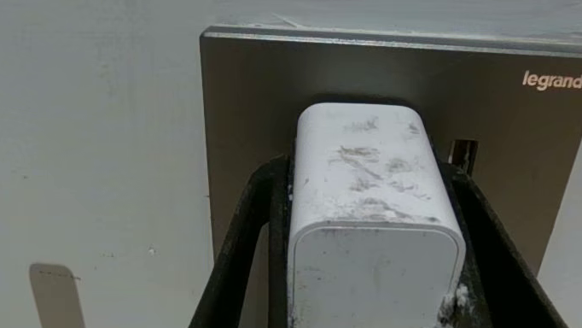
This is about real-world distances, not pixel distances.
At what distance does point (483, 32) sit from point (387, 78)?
0.023 metres

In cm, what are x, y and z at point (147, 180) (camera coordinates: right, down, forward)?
(-3.6, 0.4, 14.3)

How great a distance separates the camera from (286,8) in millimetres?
119

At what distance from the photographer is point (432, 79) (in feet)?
0.379

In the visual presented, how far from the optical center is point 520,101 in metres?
0.116

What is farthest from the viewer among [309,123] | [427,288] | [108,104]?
[108,104]

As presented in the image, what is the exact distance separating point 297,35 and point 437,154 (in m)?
0.040

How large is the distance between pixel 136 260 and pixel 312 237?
8.5 centimetres

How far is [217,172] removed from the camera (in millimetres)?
129

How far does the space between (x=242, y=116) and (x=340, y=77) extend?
0.023 metres

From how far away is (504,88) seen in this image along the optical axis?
115 mm

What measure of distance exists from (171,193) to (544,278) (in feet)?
0.338

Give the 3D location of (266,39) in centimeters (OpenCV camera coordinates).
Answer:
(-0.5, -2.5, 11.4)

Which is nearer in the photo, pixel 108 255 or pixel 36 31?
pixel 36 31

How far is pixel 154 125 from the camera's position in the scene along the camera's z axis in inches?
5.33

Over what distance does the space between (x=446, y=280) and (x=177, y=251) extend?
0.283ft

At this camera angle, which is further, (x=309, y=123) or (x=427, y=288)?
(x=309, y=123)

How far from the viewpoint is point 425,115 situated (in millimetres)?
119

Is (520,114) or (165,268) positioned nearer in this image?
(520,114)

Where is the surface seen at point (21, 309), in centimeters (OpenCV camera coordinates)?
(-8.2, 4.5, 17.0)

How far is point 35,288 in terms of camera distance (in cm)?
16.5

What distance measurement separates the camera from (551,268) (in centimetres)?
14.7

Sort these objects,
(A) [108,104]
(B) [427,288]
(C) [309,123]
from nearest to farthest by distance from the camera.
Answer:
(B) [427,288] < (C) [309,123] < (A) [108,104]
